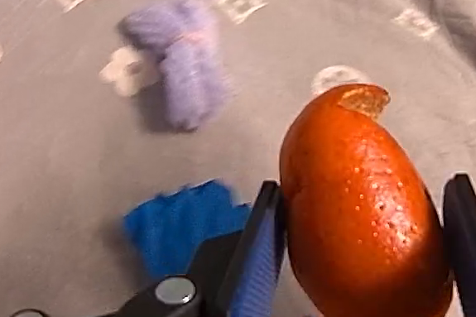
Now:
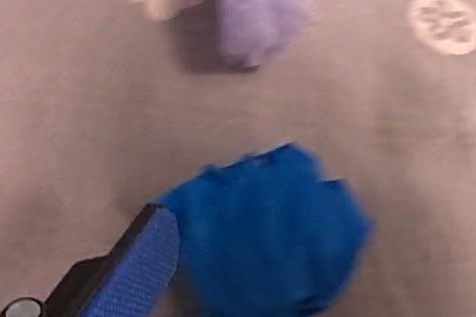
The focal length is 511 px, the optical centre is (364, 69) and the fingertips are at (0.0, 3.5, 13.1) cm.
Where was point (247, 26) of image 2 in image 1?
[186, 100]
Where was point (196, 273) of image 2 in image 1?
[150, 264]
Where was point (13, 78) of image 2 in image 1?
[23, 137]
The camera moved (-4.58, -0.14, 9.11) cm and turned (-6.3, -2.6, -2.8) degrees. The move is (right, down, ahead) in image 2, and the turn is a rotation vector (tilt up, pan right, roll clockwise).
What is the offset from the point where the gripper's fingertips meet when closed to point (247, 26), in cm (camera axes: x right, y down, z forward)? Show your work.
Match in image 1: (186, 100)
Lens distortion: too large to triangulate
Estimated depth: about 22.1 cm
Right of the camera = (x - centre x) * depth / focal length = (247 - 364) * 22.1 / 511 = -5.1 cm
Down from the camera = (y - centre y) * depth / focal length = (26 - 69) * 22.1 / 511 = -1.9 cm
From the fingertips = (right, down, depth) - fingertips = (-5.1, -1.9, 22.1) - (0.0, 3.5, 13.1) = (-5.1, -5.4, 9.0) cm
Between the fingers? no
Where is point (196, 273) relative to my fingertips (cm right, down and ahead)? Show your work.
Match in image 1: (150, 264)
Lens distortion: too large to triangulate
Estimated depth: about 14.8 cm
Right of the camera: about -5.4 cm
Down from the camera: about 6.5 cm
From the fingertips = (right, down, depth) - fingertips = (-5.4, 6.5, 14.8) - (0.0, 3.5, 13.1) = (-5.4, 3.0, 1.7) cm
Between the fingers? no
